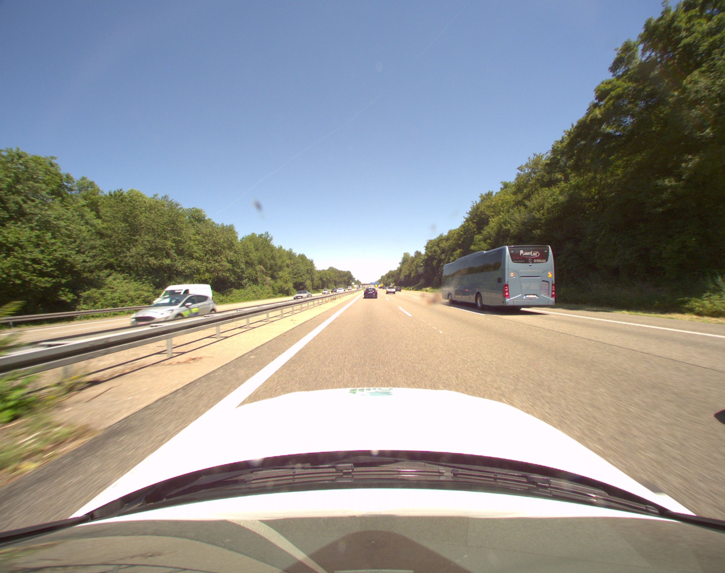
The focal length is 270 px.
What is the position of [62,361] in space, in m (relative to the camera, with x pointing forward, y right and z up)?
(3.82, -4.30, -1.06)

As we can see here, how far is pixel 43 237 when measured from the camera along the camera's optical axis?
22.6m

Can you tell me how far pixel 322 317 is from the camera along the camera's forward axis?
43.7 ft

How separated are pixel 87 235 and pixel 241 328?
3069 centimetres

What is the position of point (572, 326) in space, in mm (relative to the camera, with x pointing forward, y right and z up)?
(9261, 6988, -1397)

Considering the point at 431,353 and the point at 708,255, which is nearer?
the point at 431,353

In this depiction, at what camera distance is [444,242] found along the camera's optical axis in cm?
6853

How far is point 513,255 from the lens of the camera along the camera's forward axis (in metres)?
12.7

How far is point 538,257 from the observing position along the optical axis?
1208 cm

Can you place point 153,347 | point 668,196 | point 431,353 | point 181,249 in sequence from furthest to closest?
1. point 181,249
2. point 668,196
3. point 153,347
4. point 431,353

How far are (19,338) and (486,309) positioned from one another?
1692cm

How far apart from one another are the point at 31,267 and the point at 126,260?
38.1 feet

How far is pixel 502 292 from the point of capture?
13595 millimetres

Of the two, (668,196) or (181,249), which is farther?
(181,249)

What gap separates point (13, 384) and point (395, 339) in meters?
6.58

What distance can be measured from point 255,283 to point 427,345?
223ft

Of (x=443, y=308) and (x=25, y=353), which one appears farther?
(x=443, y=308)

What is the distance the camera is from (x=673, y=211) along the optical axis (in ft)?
53.1

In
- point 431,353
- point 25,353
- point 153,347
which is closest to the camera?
point 25,353

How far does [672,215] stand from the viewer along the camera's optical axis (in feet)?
53.2

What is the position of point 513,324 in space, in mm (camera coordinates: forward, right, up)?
(10028, 5384, -1440)

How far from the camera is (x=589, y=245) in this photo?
20756mm

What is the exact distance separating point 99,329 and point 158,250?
40.6m
